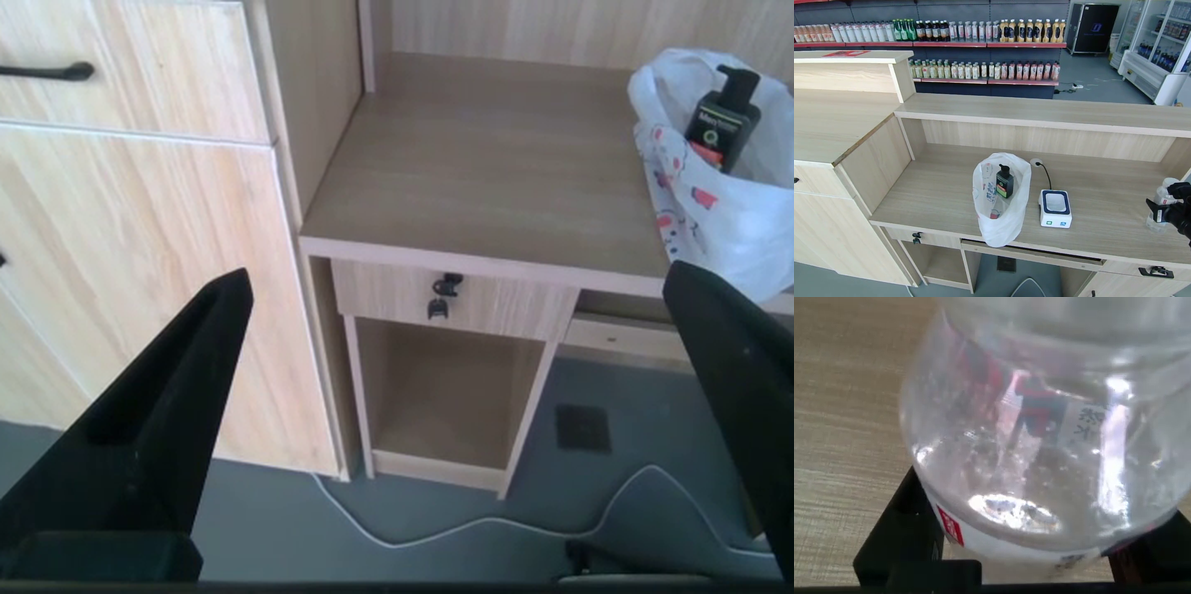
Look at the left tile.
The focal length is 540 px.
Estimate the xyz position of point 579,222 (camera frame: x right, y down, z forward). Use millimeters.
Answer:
(190, -78, 563)

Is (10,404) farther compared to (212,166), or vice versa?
(10,404)

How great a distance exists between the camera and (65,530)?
0.070 m

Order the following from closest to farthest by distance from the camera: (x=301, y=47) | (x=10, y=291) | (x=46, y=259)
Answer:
1. (x=301, y=47)
2. (x=46, y=259)
3. (x=10, y=291)

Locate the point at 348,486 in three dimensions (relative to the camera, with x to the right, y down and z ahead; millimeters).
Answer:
(-90, 352, 999)

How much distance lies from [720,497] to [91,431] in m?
1.138

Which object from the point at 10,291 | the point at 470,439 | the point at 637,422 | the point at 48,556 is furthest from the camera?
the point at 637,422

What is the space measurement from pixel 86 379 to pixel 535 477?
2.558ft

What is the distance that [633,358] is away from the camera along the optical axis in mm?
1129

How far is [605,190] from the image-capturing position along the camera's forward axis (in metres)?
0.597

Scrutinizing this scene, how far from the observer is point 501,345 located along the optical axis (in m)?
1.071

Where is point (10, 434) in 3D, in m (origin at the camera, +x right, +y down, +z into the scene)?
(-0.765, 0.274, 1.073)

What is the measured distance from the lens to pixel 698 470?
994mm

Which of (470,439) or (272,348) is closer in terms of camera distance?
(272,348)

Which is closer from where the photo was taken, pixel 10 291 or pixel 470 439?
pixel 10 291

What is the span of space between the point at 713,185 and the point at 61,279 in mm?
703

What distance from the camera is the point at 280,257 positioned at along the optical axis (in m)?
0.570

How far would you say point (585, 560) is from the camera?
0.889 metres

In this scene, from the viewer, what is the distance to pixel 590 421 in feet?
3.467

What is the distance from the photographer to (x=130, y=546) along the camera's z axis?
67 mm

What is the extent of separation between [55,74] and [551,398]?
0.960m

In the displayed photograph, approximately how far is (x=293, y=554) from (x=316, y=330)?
1.605ft

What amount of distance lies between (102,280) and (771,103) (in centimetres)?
78.1
